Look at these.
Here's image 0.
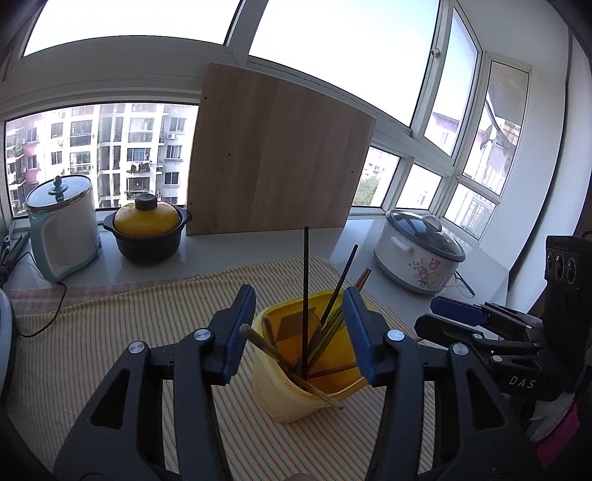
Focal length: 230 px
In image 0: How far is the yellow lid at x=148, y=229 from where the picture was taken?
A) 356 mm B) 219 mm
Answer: A)
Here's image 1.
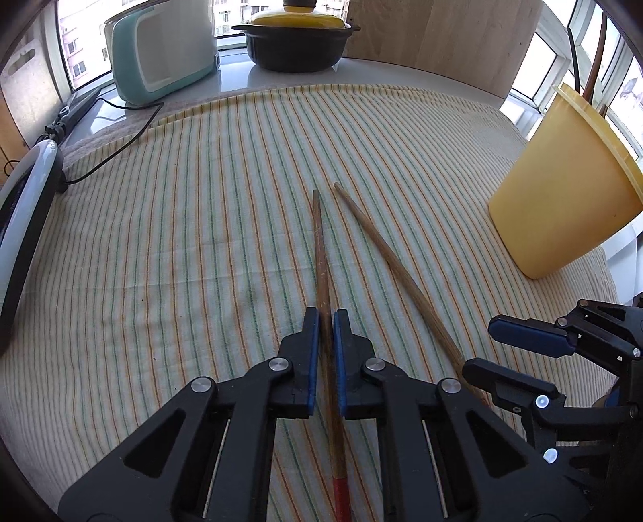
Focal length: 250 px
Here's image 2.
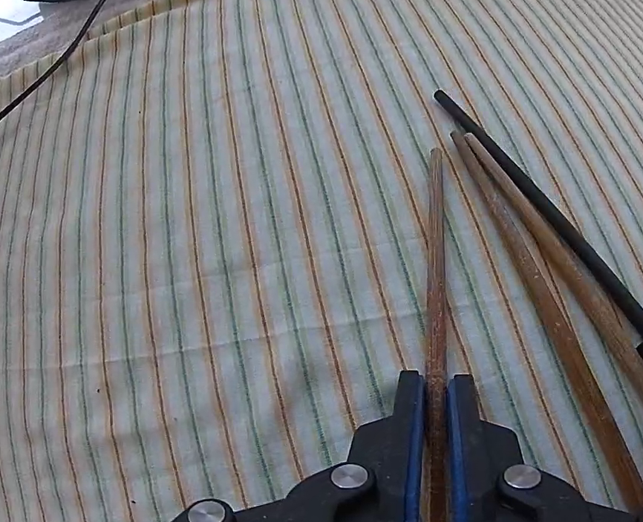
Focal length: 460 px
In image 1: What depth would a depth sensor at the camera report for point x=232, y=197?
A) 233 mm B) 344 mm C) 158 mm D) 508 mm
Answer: C)
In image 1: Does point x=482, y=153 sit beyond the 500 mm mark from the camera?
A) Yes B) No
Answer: B)
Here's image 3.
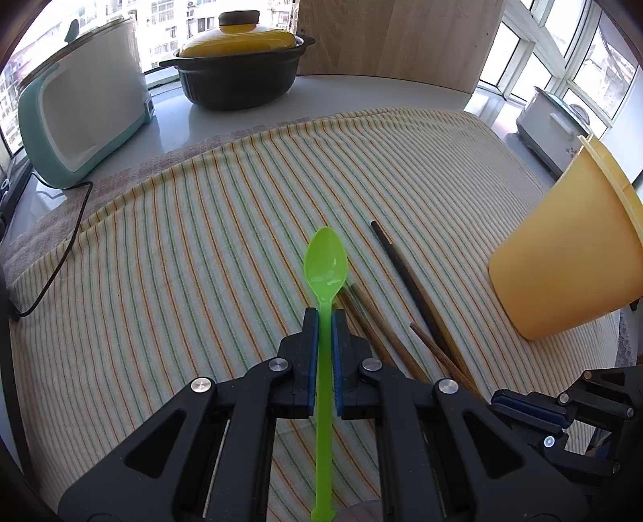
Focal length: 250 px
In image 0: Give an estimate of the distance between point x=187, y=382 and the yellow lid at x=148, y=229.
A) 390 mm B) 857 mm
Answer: A)
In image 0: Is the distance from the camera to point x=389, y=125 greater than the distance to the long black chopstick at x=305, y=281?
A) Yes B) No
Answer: A)
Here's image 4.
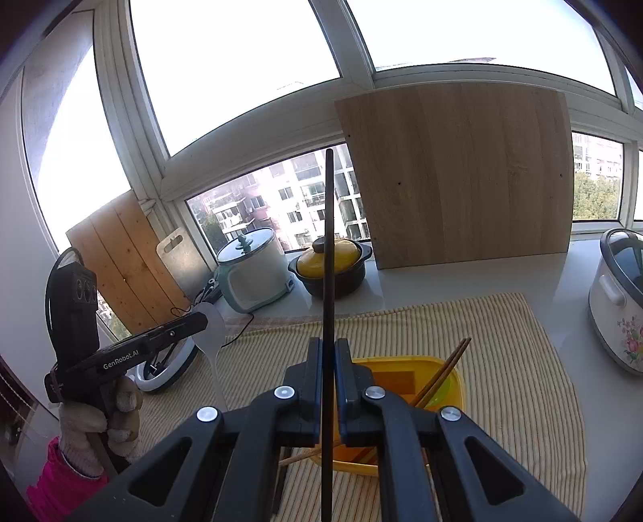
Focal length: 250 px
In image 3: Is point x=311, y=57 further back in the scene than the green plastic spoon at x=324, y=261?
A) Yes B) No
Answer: A)
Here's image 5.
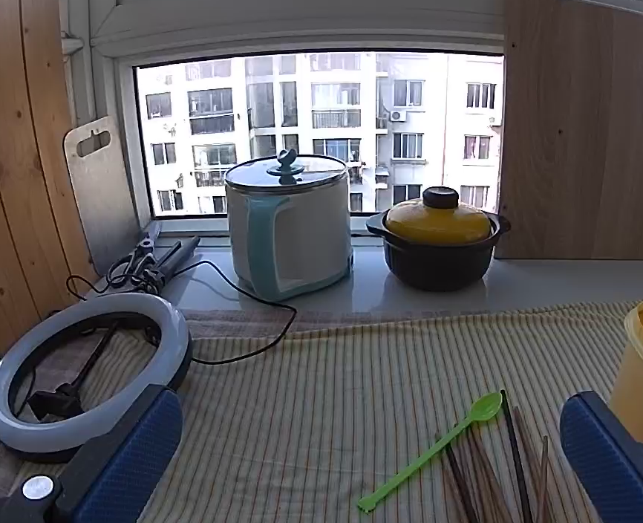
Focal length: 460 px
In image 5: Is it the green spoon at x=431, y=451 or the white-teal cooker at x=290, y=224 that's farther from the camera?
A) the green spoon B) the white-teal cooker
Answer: B)
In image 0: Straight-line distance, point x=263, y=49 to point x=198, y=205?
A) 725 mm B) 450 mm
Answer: B)
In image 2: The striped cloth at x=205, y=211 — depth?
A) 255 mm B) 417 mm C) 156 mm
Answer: C)
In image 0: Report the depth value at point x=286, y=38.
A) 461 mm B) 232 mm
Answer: A)
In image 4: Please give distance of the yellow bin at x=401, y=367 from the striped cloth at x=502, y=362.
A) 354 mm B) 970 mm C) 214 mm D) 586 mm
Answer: C)
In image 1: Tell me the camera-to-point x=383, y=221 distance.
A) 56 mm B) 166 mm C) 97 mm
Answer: B)
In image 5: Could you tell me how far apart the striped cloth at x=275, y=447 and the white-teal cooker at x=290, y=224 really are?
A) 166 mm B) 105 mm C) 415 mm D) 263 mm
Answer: D)
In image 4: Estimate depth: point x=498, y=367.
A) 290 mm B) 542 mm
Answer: A)
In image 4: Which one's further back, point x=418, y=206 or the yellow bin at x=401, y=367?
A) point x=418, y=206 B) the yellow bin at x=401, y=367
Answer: A)
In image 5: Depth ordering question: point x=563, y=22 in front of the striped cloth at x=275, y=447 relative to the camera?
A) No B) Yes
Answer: A)
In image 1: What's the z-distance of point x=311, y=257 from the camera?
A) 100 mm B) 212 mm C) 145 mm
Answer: C)
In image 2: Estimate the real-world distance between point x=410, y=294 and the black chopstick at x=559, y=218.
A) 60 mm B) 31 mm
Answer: A)
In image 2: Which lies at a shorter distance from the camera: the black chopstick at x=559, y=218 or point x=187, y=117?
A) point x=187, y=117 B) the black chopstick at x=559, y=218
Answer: B)
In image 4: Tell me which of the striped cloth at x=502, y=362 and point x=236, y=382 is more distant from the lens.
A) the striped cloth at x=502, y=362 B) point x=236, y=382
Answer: B)
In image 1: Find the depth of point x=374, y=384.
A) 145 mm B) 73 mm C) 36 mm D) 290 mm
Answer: B)
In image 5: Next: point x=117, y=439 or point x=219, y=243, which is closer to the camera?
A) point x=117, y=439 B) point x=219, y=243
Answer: A)
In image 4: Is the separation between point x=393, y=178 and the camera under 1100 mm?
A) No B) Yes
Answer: B)
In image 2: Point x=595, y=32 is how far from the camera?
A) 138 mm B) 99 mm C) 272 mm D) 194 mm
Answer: D)
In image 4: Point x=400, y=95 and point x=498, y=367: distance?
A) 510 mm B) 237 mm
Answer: A)
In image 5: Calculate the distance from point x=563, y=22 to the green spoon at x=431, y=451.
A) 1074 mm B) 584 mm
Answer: B)
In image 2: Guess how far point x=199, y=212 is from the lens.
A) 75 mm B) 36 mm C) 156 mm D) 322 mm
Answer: C)
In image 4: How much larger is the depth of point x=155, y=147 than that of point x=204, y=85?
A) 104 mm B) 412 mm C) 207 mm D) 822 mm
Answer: A)
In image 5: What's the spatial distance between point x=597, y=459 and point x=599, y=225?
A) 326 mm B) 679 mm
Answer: B)
